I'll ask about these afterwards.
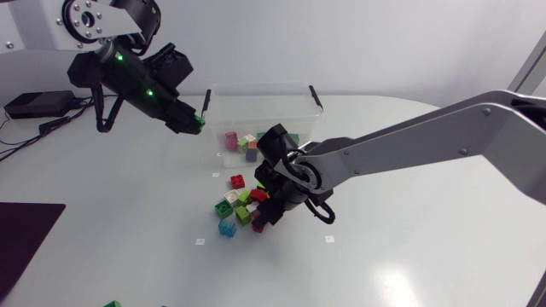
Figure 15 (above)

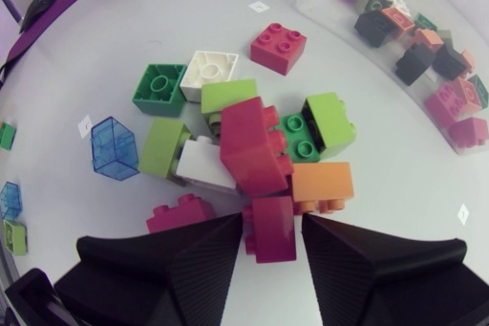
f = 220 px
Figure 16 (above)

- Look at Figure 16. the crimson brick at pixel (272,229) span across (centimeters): 1.8
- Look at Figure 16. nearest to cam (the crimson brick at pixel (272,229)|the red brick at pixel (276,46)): crimson brick
